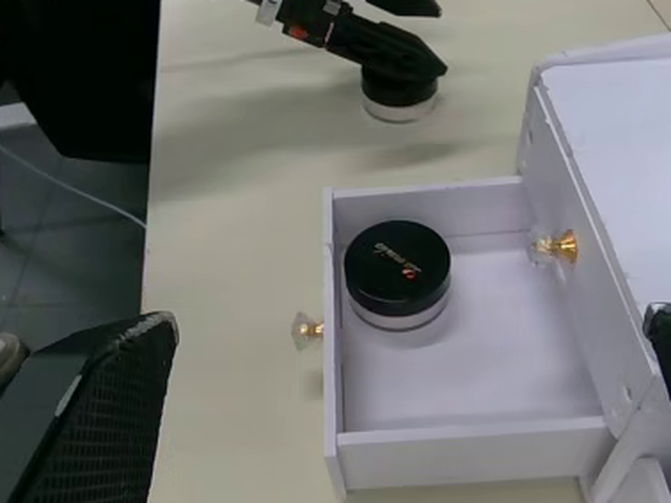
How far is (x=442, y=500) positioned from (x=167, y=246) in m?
0.213

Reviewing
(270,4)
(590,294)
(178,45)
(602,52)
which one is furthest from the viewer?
(178,45)

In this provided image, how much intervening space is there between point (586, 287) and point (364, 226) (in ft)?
0.427

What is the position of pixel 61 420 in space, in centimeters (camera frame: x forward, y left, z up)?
(6.6, 2.6, -1.6)

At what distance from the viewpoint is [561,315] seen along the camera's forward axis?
1.118ft

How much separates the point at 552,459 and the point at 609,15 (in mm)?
396

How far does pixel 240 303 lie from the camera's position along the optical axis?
0.384 m

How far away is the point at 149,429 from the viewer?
9.0 centimetres

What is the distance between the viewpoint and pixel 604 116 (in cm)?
28.8

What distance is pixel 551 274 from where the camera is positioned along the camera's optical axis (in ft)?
1.171

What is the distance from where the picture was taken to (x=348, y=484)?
0.983ft

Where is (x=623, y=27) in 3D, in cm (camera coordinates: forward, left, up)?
(53.4, -22.1, 17.1)

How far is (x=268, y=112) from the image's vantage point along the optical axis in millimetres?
486

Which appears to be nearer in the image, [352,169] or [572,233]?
[572,233]

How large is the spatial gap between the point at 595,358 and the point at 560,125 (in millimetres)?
95

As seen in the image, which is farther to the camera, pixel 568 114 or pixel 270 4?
pixel 270 4

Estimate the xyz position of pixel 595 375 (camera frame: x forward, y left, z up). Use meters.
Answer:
(0.267, -0.101, -0.048)

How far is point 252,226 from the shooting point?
41.9cm

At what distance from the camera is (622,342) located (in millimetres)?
238

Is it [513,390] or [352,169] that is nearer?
[513,390]

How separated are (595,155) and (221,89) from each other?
306 millimetres

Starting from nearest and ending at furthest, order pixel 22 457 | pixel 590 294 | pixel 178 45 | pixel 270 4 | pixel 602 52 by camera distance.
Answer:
1. pixel 22 457
2. pixel 590 294
3. pixel 602 52
4. pixel 270 4
5. pixel 178 45

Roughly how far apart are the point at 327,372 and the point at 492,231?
133 millimetres
